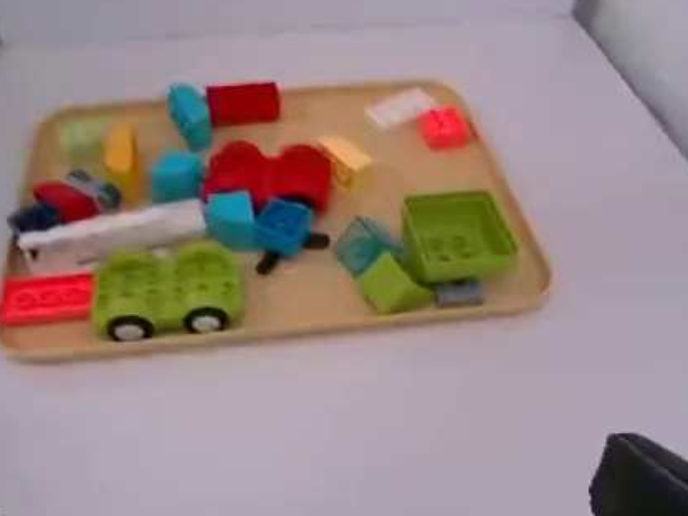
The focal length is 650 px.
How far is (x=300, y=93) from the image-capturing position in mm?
598

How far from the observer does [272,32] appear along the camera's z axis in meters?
0.688

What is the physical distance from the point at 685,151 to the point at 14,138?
1.981 feet

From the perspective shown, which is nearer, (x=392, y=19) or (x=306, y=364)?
(x=306, y=364)

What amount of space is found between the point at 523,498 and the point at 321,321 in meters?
0.155

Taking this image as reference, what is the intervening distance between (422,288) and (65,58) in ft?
1.488

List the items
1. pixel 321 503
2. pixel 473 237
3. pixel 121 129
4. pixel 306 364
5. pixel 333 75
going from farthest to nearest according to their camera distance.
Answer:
pixel 333 75, pixel 121 129, pixel 473 237, pixel 306 364, pixel 321 503

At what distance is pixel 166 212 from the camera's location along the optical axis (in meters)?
0.469

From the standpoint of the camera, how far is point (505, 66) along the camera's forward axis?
660 millimetres

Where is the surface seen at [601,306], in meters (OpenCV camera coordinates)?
(0.174, 0.033, 0.459)

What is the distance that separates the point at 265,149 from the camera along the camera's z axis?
54.8cm

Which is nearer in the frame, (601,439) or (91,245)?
(601,439)

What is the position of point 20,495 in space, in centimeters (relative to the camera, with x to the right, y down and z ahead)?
(-17.7, 13.0, 34.4)

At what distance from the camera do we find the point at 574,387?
1.361 ft

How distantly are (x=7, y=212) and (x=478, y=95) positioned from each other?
0.431 meters

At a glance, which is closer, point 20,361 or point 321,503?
point 321,503

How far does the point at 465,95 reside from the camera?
0.623 meters

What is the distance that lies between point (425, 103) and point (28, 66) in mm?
396

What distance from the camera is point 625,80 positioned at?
0.694 m

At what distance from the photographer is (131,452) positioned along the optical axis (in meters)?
0.365

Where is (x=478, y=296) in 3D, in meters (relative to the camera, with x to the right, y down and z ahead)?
(0.089, 0.025, 0.441)

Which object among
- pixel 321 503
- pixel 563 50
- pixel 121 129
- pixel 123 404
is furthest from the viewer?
pixel 563 50
